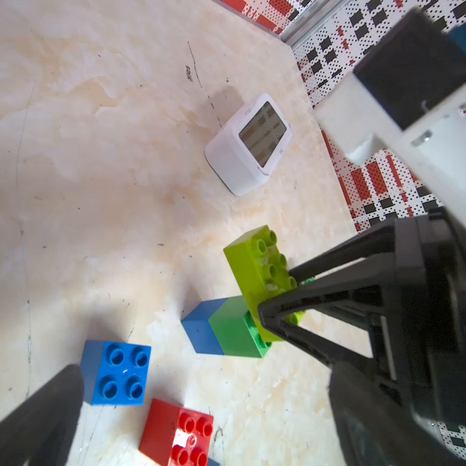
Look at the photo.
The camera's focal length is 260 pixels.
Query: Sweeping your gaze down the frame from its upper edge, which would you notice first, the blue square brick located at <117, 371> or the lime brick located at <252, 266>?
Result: The lime brick
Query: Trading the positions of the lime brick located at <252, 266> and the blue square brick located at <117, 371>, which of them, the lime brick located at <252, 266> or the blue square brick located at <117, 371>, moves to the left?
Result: The lime brick
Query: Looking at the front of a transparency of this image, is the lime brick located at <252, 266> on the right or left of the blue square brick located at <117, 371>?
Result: Right
